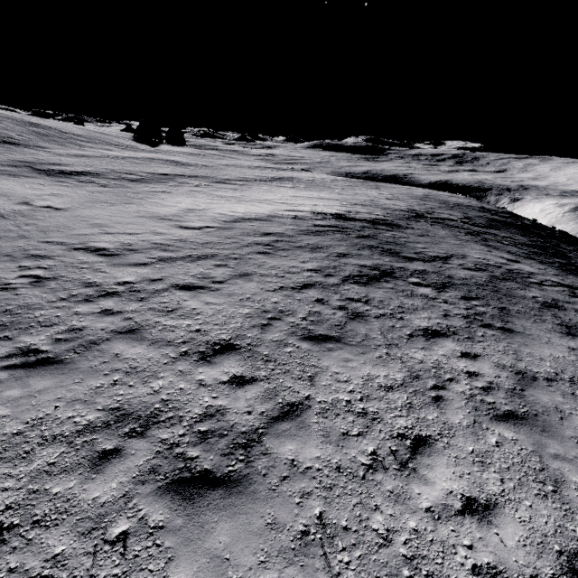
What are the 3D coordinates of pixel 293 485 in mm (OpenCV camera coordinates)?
(69, 2727, 4012)

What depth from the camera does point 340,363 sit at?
21.2 ft

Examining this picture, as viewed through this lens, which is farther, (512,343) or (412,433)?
(512,343)

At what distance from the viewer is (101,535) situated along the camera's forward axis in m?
3.32

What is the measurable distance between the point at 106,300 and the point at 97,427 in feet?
13.9

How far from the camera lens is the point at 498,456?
15.7ft

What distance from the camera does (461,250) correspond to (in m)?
17.1

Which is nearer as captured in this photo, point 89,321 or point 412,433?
point 412,433

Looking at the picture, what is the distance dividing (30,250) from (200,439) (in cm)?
1018

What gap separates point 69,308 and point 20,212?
1068 centimetres

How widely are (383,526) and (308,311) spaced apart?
524cm

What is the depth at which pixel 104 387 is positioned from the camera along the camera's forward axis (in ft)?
16.9

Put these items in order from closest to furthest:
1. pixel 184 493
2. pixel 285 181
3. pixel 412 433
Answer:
pixel 184 493
pixel 412 433
pixel 285 181

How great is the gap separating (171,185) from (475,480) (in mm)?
27188

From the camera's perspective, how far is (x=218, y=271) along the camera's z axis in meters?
10.1

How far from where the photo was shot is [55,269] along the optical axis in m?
9.02

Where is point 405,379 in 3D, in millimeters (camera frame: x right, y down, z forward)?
(2528, 1962, 6246)

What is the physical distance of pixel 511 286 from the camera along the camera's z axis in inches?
508

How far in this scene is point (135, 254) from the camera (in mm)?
10719

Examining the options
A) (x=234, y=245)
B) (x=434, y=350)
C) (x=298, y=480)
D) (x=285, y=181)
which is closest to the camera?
(x=298, y=480)

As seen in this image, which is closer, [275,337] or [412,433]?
[412,433]

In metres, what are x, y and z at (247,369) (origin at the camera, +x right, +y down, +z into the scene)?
(-0.86, 1.66, 5.93)

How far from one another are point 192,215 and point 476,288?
14709 mm
